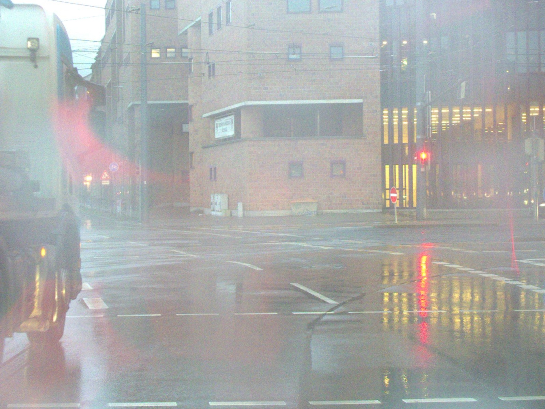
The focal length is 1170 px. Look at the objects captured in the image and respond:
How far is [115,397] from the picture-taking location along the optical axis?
8.08 metres

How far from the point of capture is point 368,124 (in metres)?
68.4

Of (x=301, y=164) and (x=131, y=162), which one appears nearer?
(x=301, y=164)

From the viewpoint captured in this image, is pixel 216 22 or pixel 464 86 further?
pixel 216 22

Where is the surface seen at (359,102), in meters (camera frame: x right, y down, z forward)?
(4.95, -5.76, 66.49)

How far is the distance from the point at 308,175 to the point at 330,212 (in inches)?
96.6

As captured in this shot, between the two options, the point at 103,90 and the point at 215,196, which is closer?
the point at 103,90

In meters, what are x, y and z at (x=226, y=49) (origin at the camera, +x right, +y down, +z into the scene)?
(-2.89, -9.73, 73.63)

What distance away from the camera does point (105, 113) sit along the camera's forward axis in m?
10.4

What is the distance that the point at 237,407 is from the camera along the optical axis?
26.3ft

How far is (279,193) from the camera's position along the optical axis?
66790mm

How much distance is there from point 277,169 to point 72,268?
55486 mm

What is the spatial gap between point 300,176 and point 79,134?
54969 mm

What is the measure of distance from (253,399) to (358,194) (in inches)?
2307

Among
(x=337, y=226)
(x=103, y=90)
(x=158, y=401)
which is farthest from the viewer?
(x=337, y=226)

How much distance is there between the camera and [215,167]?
77.7m

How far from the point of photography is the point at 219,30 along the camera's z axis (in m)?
76.0

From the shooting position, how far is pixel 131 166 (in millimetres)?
79106

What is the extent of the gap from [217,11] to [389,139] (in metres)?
16.8

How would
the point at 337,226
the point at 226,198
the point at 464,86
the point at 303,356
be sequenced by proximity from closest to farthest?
1. the point at 303,356
2. the point at 464,86
3. the point at 337,226
4. the point at 226,198

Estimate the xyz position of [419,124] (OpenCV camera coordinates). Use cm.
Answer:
(831, -450, 6606)

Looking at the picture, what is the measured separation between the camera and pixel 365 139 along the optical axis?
2619 inches

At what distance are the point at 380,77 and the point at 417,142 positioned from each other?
4241mm
